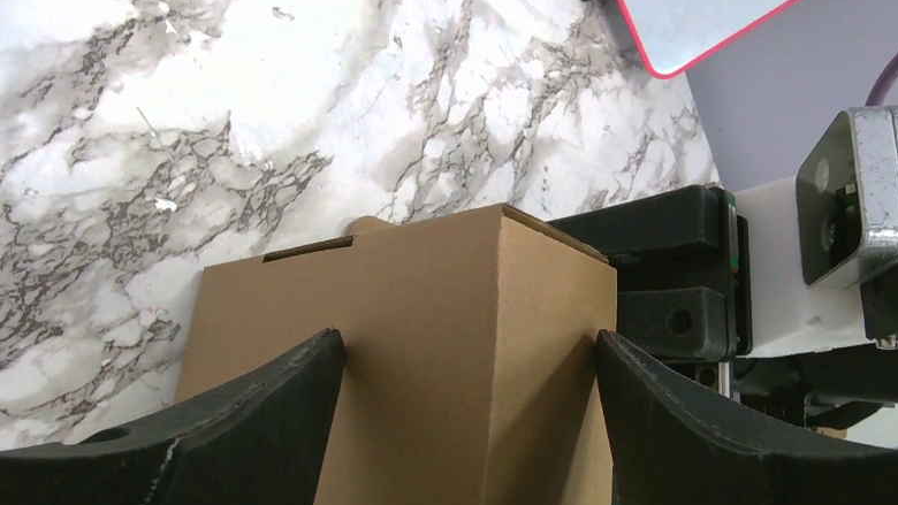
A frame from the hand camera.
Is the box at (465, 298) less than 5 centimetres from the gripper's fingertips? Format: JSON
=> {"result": true}
